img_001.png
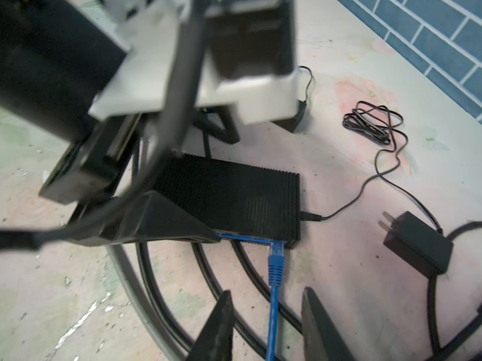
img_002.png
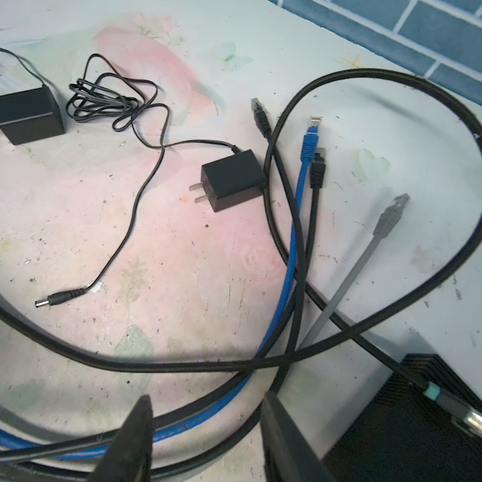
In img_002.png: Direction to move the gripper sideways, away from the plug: right.
